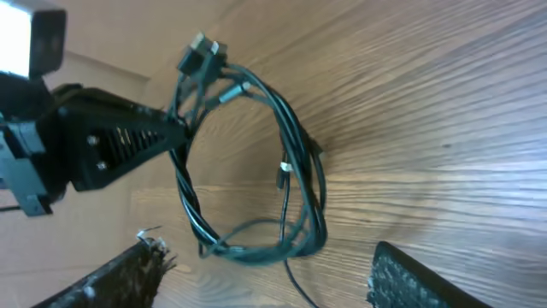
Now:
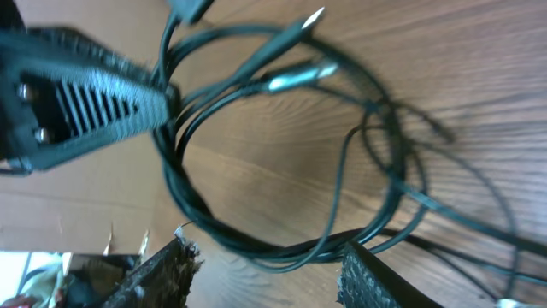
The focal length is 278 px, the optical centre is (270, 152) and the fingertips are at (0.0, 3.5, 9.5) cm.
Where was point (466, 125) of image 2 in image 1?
[334, 104]
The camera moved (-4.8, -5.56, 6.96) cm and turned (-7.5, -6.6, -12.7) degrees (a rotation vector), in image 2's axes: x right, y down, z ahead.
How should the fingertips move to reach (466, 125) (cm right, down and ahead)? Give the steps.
In image 1: (334, 104)
Lens distortion: small
With the camera's turn undone = (334, 104) rotated by (7.5, 6.6, 12.7) degrees = (385, 83)
Disparity in x = 385 - 466 = -81 px
Pixels from centre = 385 - 270 = 115 px
Depth = (focal length × move right - pixels from centre × move ahead) / disparity = (278 × (-4.8) - 115 × 6.96) / (-81) = (-1334.4 - 800.4) / (-81) = -2134.8 / (-81) = 26.4 cm
Right of the camera ≈ 18.8 cm
Down from the camera ≈ -2.6 cm
From the fingertips = (right, down, depth) - fingertips = (18.8, -2.6, 26.4) - (0.0, 3.5, 9.5) = (18.8, -6.1, 16.9) cm
Between the fingers? no
